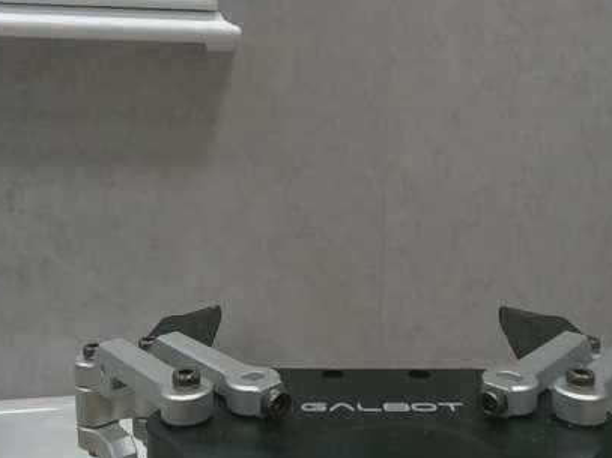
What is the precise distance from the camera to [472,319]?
0.70 meters

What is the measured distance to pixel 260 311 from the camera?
66.0cm

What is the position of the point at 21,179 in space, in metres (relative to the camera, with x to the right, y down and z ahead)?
(-0.282, -0.050, 0.590)

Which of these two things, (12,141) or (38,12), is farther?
(12,141)

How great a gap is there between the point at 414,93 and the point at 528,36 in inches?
5.70

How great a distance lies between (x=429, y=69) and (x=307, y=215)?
0.21 metres

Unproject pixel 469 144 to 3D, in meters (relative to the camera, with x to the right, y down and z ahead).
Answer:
(0.185, -0.095, 0.646)

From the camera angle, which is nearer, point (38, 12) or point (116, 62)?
point (38, 12)

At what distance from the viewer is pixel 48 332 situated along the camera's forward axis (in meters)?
0.63

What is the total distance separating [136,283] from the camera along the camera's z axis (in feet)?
2.08

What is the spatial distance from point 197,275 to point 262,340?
10.4 cm

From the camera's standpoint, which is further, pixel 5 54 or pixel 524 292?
pixel 524 292

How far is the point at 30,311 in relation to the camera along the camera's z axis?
0.62 m

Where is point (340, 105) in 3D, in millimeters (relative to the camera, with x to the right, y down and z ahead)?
(38, -133, 619)

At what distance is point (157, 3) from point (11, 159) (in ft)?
0.76

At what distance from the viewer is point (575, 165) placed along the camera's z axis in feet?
2.19

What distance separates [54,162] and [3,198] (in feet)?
0.20

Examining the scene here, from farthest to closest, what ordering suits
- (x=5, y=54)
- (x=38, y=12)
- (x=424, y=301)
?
(x=424, y=301) > (x=5, y=54) > (x=38, y=12)

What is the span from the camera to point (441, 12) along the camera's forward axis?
23.88 inches

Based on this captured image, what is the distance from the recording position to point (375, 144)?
0.63 m

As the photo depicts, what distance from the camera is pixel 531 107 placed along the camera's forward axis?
0.64 metres

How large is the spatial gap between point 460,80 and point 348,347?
1.080 ft

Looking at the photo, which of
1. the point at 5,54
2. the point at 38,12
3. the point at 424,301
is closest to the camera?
the point at 38,12
